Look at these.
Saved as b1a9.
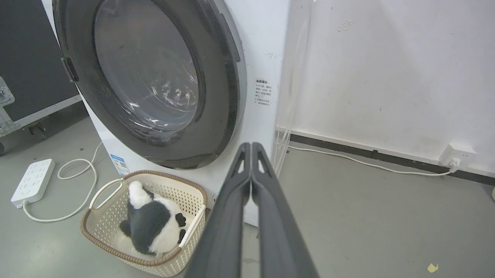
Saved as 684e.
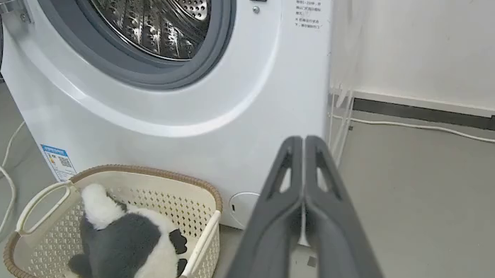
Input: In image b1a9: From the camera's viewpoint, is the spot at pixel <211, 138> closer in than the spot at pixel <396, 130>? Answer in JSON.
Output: {"estimate": true}
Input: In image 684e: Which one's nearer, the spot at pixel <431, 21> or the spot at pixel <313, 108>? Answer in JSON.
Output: {"estimate": "spot at pixel <313, 108>"}
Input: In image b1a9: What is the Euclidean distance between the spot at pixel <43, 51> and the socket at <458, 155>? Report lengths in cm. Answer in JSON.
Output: {"estimate_cm": 197}
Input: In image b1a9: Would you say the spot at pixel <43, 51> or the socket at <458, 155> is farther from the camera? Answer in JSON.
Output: {"estimate": "spot at pixel <43, 51>"}
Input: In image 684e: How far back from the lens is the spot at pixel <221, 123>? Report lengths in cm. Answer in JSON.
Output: {"estimate_cm": 57}
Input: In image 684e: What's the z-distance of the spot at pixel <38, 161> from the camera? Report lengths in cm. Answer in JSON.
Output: {"estimate_cm": 100}
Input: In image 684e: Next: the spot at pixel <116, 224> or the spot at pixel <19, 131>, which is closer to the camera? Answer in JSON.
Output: {"estimate": "spot at pixel <116, 224>"}
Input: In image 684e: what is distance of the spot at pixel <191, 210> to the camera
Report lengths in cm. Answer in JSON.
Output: {"estimate_cm": 69}
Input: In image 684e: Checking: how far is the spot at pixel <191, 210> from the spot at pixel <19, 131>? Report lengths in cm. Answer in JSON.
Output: {"estimate_cm": 73}
